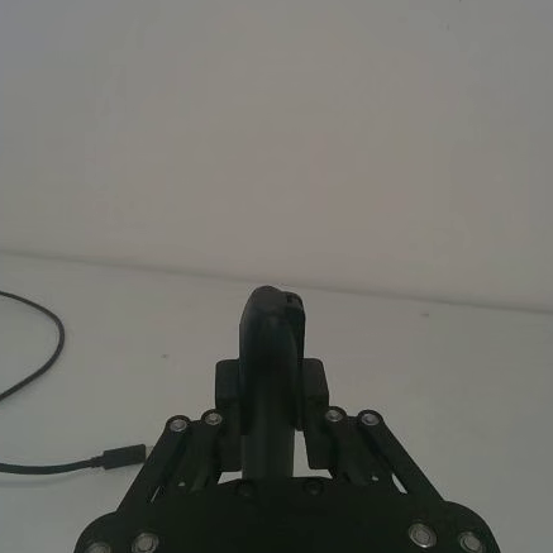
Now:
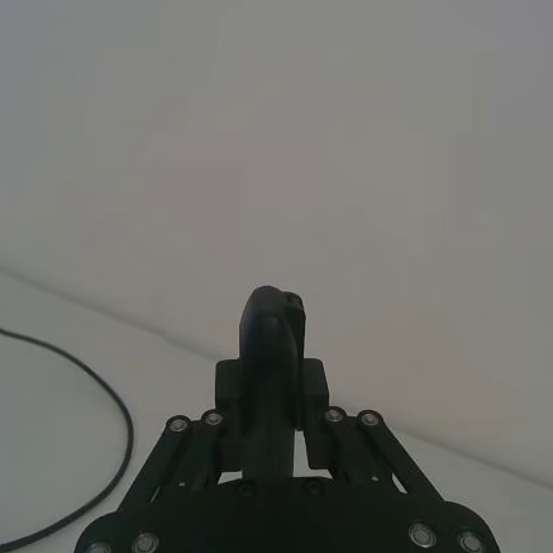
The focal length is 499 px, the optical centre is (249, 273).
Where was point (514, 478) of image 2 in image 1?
[387, 299]
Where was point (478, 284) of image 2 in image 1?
[324, 147]
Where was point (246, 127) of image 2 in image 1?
[105, 53]
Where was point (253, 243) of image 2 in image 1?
[139, 156]
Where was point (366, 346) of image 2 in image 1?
[252, 223]
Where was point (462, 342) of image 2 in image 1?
[325, 199]
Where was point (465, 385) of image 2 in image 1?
[336, 235]
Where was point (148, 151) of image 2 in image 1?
[27, 93]
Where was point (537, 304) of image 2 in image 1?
[372, 153]
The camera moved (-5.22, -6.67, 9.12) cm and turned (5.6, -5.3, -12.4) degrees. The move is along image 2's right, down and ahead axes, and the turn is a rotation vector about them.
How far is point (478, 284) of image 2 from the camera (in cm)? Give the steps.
Same point in image 1: (324, 147)
Lens distortion: small
Without the rotation = (324, 147) rotated by (-5.6, 5.3, 12.4) degrees = (390, 219)
Parallax in x = 390 − 478 = -88 px
Pixels from centre = 390 − 249 = 141 px
Depth = (focal length × move right − pixels from centre × move ahead) ÷ parallax = (499 × (-5.22) − 141 × 9.12) ÷ (-88) = (-2604.78 − 1285.92) ÷ (-88) = -3890.7 ÷ (-88) = 44.2 cm
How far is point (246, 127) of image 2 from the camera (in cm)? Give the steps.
Same point in image 1: (105, 53)
Lens distortion: small
Without the rotation = (105, 53) rotated by (-5.6, 5.3, 12.4) degrees = (200, 93)
Parallax in x = 200 − 246 = -46 px
Pixels from centre = 200 − 249 = -49 px
Depth = (focal length × move right − pixels from centre × move ahead) ÷ parallax = (499 × (-5.22) − (-49) × 9.12) ÷ (-46) = (-2604.78 − (-446.88)) ÷ (-46) = -2157.9 ÷ (-46) = 46.9 cm
